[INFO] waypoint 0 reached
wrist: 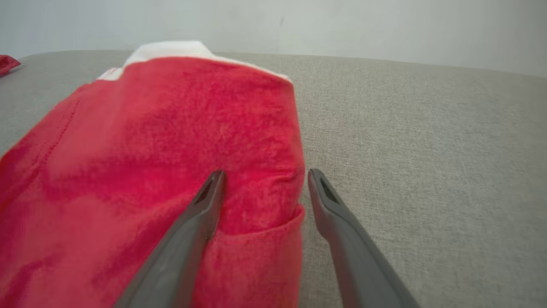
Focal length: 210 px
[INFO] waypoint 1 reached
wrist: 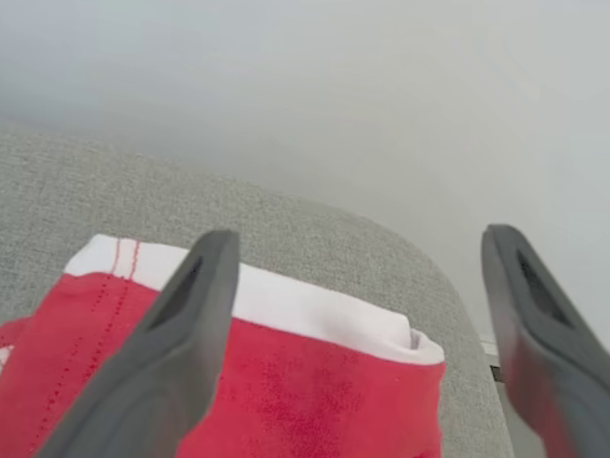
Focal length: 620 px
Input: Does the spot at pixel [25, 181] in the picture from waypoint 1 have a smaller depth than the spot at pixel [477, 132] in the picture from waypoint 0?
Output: No.
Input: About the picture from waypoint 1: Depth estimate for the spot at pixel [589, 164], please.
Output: ~47.4 centimetres.
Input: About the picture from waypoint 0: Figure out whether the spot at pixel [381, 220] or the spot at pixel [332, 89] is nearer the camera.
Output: The spot at pixel [381, 220].
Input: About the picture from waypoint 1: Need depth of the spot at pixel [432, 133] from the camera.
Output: ~43.4 centimetres.
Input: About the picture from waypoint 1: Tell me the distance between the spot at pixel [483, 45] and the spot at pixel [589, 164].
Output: ~16.3 centimetres.
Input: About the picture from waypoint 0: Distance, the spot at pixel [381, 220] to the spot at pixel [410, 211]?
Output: ~2.0 centimetres.
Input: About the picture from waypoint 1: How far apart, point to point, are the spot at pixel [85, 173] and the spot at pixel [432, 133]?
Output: ~24.6 centimetres.
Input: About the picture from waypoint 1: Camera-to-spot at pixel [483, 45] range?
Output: ~38.0 centimetres.
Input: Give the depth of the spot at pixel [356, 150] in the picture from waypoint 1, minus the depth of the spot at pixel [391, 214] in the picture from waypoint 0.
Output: 31.9 centimetres.
